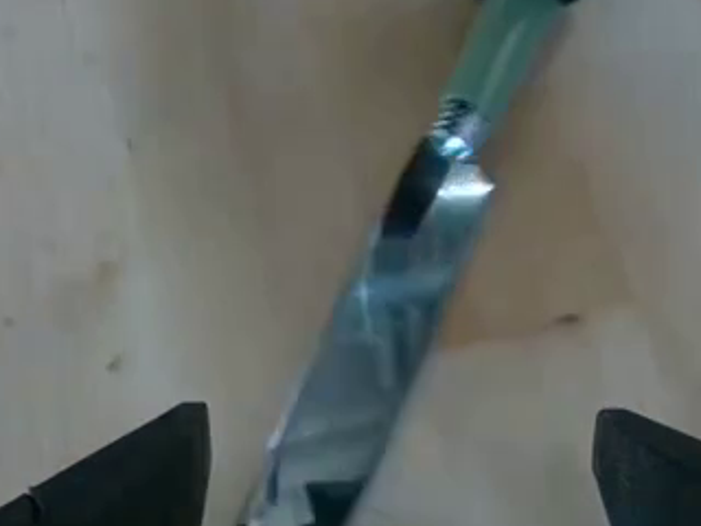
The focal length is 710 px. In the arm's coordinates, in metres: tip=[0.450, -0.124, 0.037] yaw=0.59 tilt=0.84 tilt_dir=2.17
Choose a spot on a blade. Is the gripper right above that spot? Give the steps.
Blade: at (377, 327)
Where the gripper would land: (398, 466)
Gap right in the image: about -0.004 m
Gap up in the image: about 0.025 m
Image right, in the arm's axes = (cos(yaw), sin(yaw)) = (cos(0.59), sin(0.59)) = (0.831, 0.556)
Image up, in the arm's axes = (-sin(yaw), cos(yaw)) = (-0.556, 0.831)
Move = gap right * image right + gap up * image up = -0.004 * (0.831, 0.556) + 0.025 * (-0.556, 0.831) = (-0.017, 0.019) m
Target = tip + move = (0.450, -0.124) + (-0.017, 0.019) = (0.433, -0.105) m
Length of the move = sqrt((-0.017)^2 + 0.019^2) = 0.025 m
Lined up (within 0.02 m)? 0.025 >= 0.02, so no
